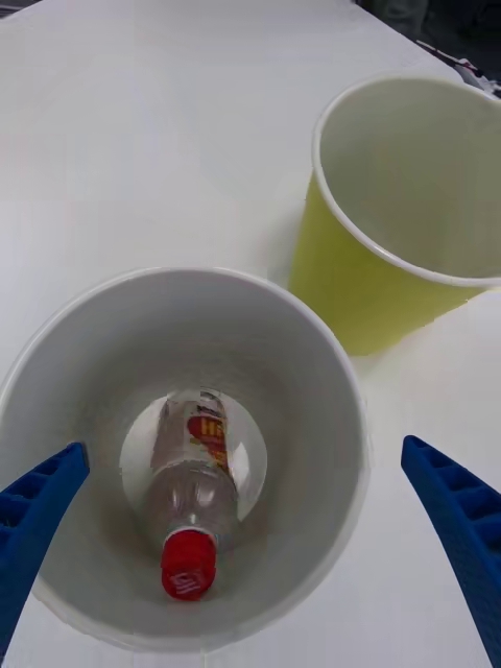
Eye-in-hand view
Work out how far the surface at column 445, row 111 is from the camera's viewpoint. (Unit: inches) About 14.2 in.
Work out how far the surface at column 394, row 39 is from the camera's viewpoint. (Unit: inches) About 28.3 in.
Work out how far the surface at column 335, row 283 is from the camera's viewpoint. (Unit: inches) About 14.0 in.
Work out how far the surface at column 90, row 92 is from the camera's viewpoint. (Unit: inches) About 24.3 in.
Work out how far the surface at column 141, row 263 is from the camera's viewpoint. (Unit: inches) About 20.3 in.
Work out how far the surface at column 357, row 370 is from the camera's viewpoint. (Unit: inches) About 19.3 in.
